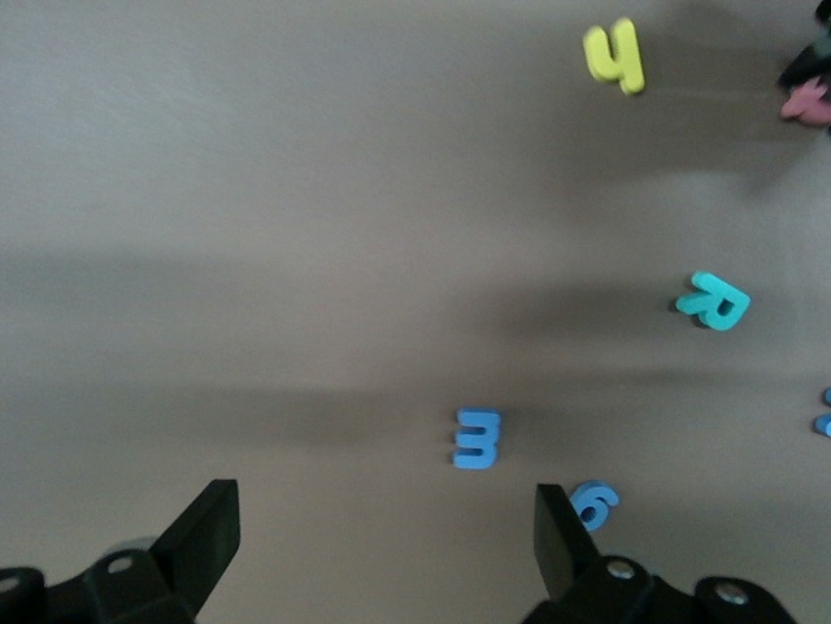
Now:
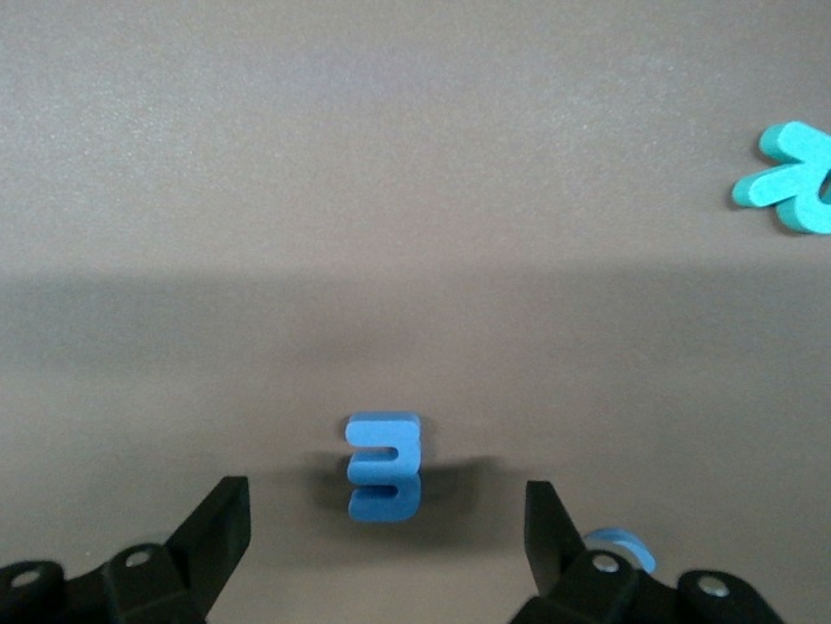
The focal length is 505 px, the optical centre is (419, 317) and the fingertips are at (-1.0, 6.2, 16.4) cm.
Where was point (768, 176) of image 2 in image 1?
[693, 300]
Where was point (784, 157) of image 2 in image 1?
[702, 289]
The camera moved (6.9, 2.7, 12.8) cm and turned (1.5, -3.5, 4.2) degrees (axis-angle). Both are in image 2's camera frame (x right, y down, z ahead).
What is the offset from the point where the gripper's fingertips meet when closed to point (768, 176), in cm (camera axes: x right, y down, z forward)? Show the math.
Same point in image 1: (693, 300)
Lens distortion: small
Corrected for the turn = (693, 300) rotated by (-1.5, 3.5, -4.2) degrees = (732, 291)
Disparity in y = 291 - 176 = 115 px
Pixels from centre = 291 - 317 = -26 px
Depth = (focal length × move down - pixels from centre × move ahead) / disparity = (505 × 2.7 - (-26) × 12.8) / 115 = (1363.5 - (-332.8)) / 115 = 1696.3 / 115 = 14.8 cm
Right of the camera ≈ 10.4 cm
Down from the camera ≈ -4.2 cm
Offset = (right, down, depth) - fingertips = (10.4, -4.2, 14.8) - (-1.0, 6.2, 16.4) = (11.4, -10.4, -1.6) cm
Between the fingers? no
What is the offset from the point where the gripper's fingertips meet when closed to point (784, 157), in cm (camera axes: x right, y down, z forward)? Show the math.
Same point in image 1: (702, 289)
Lens distortion: small
Corrected for the turn = (702, 289) rotated by (-1.5, 3.5, -4.2) degrees = (741, 279)
Disparity in y = 279 - 157 = 122 px
Pixels from centre = 279 - 317 = -38 px
Depth = (focal length × move down - pixels from centre × move ahead) / disparity = (505 × 2.7 - (-38) × 12.8) / 122 = (1363.5 - (-486.4)) / 122 = 1849.9 / 122 = 15.2 cm
Right of the camera = (x - centre x) × depth / focal length = (784 - 419) × 15.2 / 505 = 11.0 cm
Down from the camera = (y - centre y) × depth / focal length = (157 - 317) × 15.2 / 505 = -4.8 cm
Offset = (right, down, depth) - fingertips = (11.0, -4.8, 15.2) - (-1.0, 6.2, 16.4) = (12.0, -11.0, -1.2) cm
Between the fingers? no
